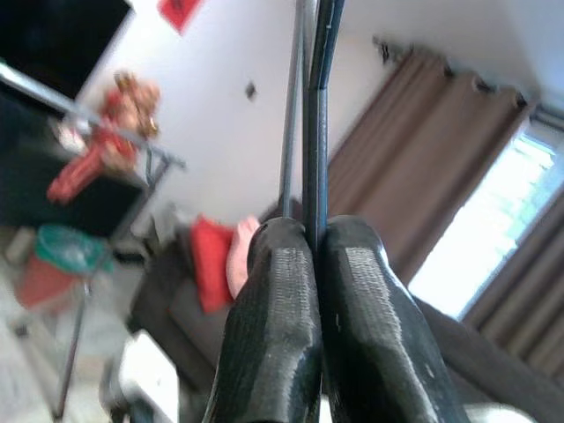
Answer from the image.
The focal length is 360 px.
What's the distance to the spot at pixel x=311, y=407 from the camera position, in inches? Digits only.
Answer:
2.4
What's the distance to the spot at pixel x=62, y=174 from the camera position, in inches? Digits only.
Answer:
36.4
What's the distance to the spot at pixel x=33, y=382 from the camera position, in inches? Digits only.
Answer:
40.1
What's the distance to the spot at pixel x=286, y=248 from the camera position, in inches? Digits only.
Answer:
2.9
What's the distance to the spot at pixel x=271, y=267 from the camera position, in inches? Digits only.
Answer:
2.7
